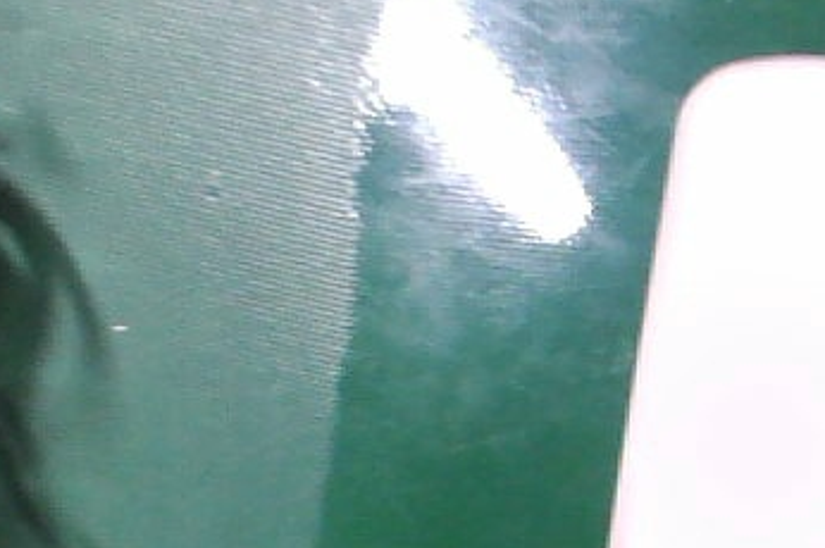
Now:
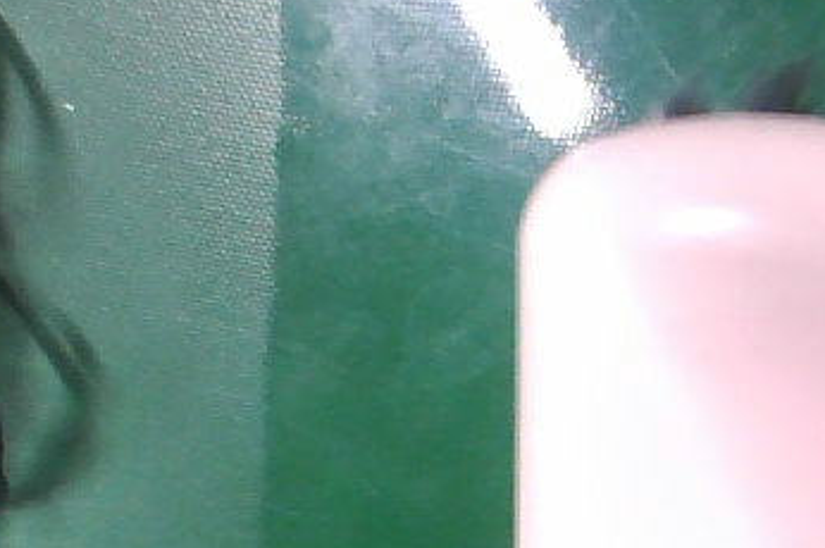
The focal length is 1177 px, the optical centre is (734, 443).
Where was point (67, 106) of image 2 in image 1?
[119, 327]
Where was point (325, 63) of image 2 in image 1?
[401, 301]
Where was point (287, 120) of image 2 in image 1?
[354, 355]
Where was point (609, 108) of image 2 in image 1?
hidden
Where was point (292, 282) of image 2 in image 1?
[342, 519]
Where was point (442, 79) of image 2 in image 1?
[522, 324]
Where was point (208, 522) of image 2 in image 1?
out of view
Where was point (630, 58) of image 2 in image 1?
hidden
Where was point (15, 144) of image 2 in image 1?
[57, 362]
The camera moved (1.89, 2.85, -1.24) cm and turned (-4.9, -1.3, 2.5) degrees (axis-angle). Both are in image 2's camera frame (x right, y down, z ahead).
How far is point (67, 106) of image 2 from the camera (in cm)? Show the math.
Same point in image 1: (119, 327)
Lens distortion: small
Corrected for the turn = (119, 327) rotated by (4.9, 1.3, -2.5) degrees = (139, 253)
Parallax in y = 253 − 106 = 147 px
Pixels from centre = 253 − 443 = -190 px
Depth = (focal length × move down − pixels from centre × move ahead) / parallax = (1177 × 2.85 − (-190) × (-1.24)) / 147 = (3354.45 − 235.6) / 147 = 3118.85 / 147 = 21.2 cm
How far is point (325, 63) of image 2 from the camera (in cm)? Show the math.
Same point in image 1: (401, 301)
Lens distortion: small
Corrected for the turn = (401, 301) rotated by (4.9, 1.3, -2.5) degrees = (417, 213)
Parallax in y = 213 − 63 = 150 px
Pixels from centre = 213 − 443 = -230 px
Depth = (focal length × move down − pixels from centre × move ahead) / parallax = (1177 × 2.85 − (-230) × (-1.24)) / 150 = (3354.45 − 285.2) / 150 = 3069.25 / 150 = 20.5 cm
